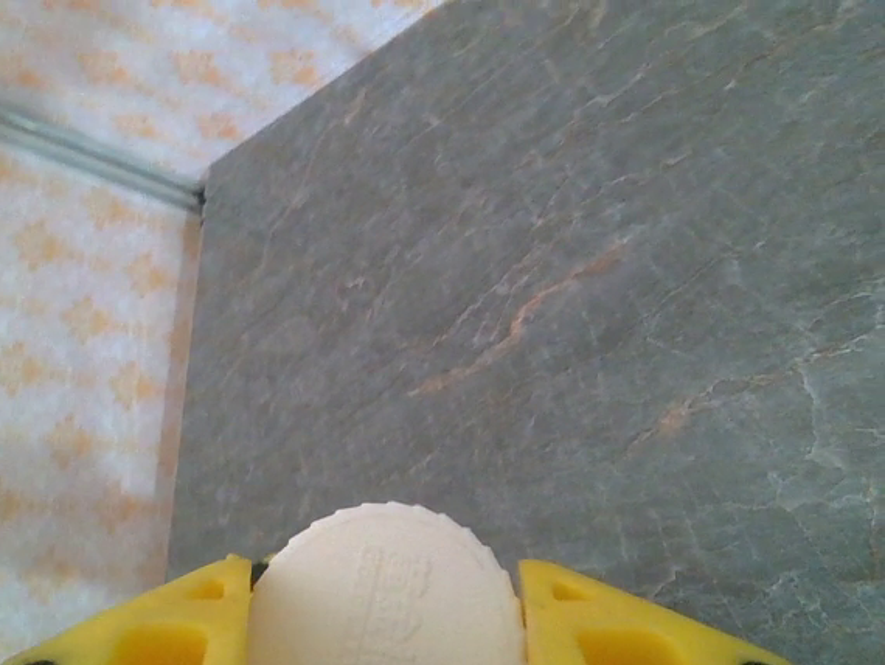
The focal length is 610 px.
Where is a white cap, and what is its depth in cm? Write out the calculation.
Pixel: (385, 620)
Opposite edges: (250, 624), (522, 624)
Apparent size = 522 - 250 = 272 px
Actual size ≈ 3.2 cm
Distance from the camera = focal length × actual size / apparent size = 610 × 3.2 / 272 = 7.2 cm
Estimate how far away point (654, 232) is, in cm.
32.9
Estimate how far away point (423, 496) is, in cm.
41.5
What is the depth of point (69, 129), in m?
0.688
